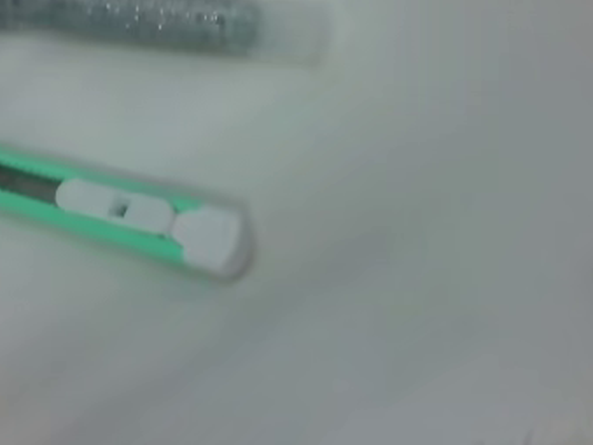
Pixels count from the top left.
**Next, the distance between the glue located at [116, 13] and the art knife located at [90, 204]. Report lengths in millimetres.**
61 mm

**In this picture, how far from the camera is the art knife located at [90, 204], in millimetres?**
256 mm

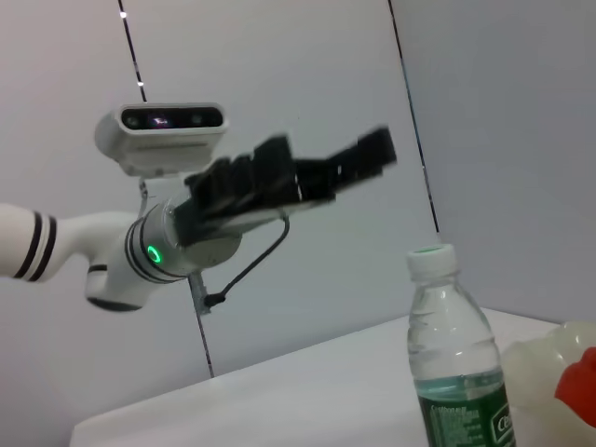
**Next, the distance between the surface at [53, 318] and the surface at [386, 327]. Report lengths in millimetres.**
475 mm

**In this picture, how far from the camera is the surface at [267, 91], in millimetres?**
847 mm

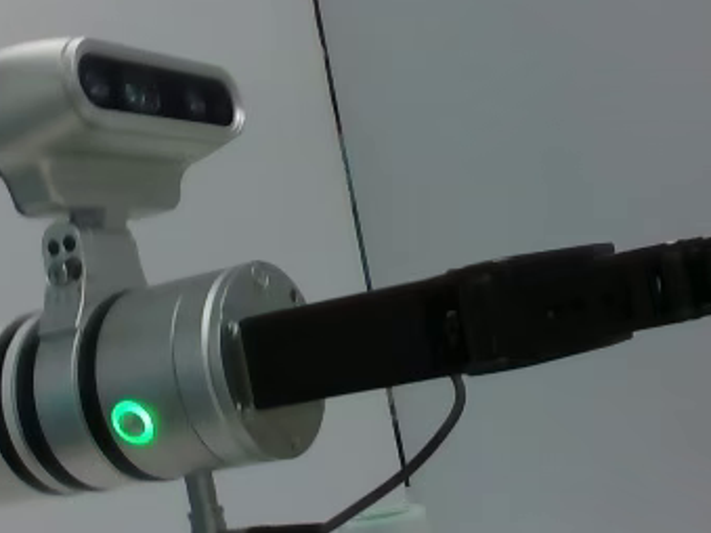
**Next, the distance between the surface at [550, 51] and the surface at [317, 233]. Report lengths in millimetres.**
266 mm

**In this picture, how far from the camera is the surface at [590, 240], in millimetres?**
782 mm

